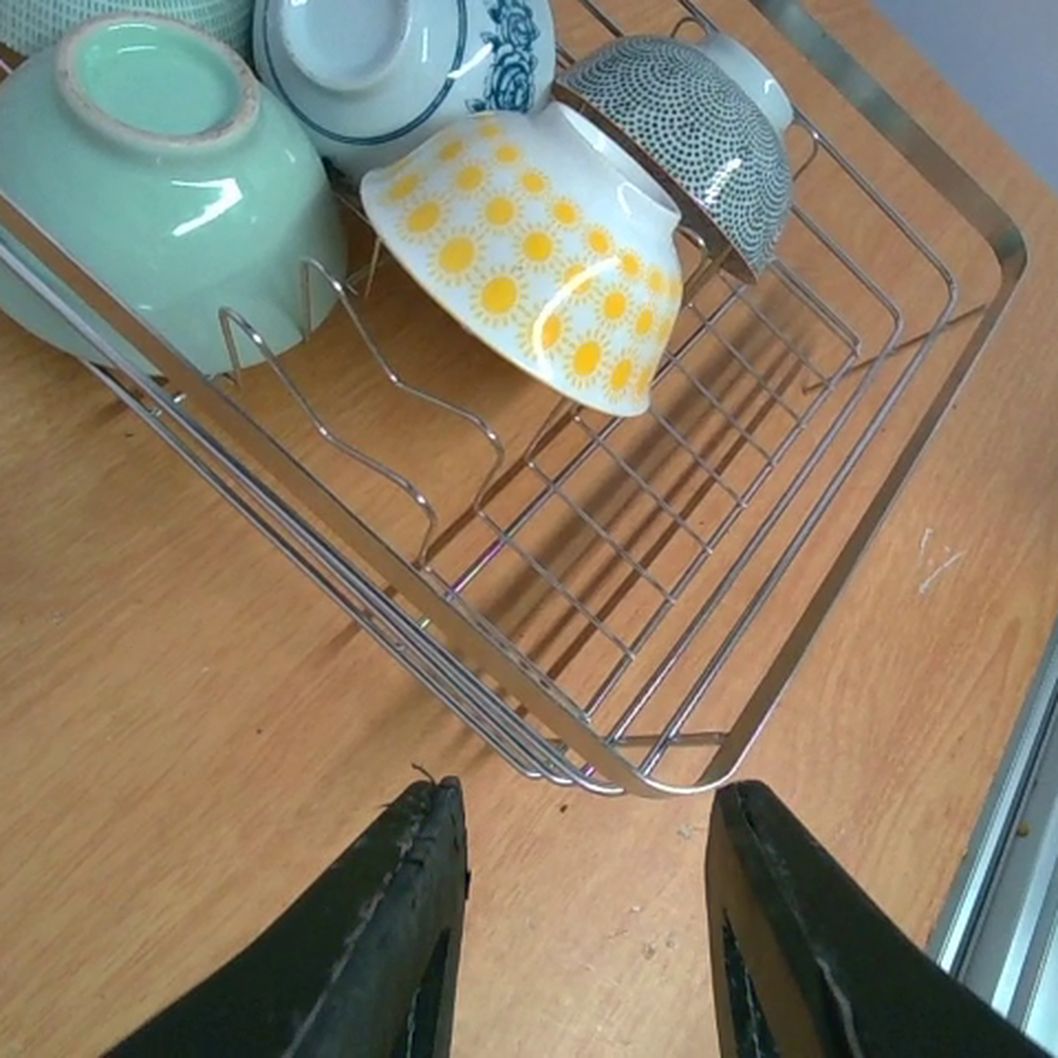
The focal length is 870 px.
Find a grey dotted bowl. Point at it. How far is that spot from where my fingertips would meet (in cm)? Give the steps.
Where the fingertips would meet: pixel (587, 828), depth ~ 9.5 cm
Grey dotted bowl: pixel (710, 146), depth ~ 30.5 cm
Forward = object depth - fingertip depth = 30.5 - 9.5 = 21.0 cm
Right of the fingertips ~ 4.5 cm
Down from the fingertips ~ -16.7 cm
Distance = sqrt(forward**2 + right**2 + down**2) = sqrt(21.0**2 + 4.5**2 + (-16.7)**2) = 27.2 cm
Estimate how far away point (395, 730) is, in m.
0.293
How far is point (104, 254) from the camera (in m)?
0.232
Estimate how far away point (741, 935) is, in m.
0.084
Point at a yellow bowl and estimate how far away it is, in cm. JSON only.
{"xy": [536, 256], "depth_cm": 24.0}
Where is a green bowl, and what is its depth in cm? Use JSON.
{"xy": [124, 190], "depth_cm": 23.2}
